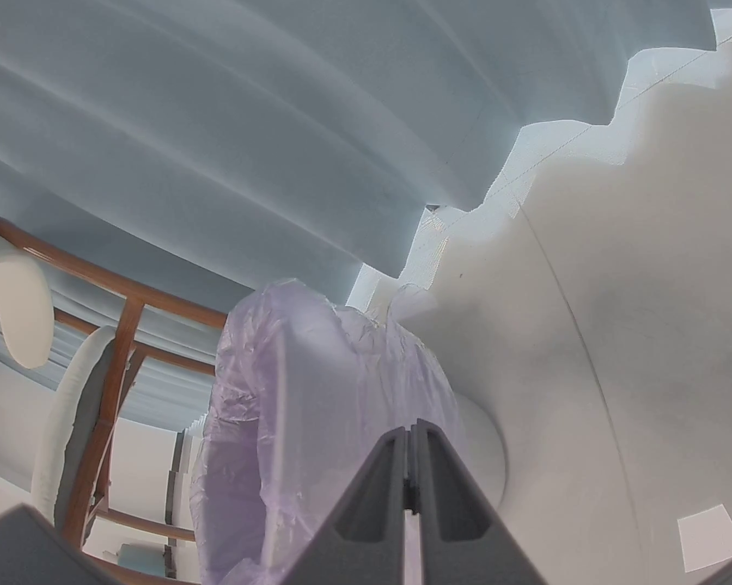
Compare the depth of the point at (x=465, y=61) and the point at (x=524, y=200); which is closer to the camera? The point at (x=465, y=61)
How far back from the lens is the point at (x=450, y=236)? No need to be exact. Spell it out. Four hundred sixteen millimetres
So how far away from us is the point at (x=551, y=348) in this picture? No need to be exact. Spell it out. Two hundred thirty-three millimetres
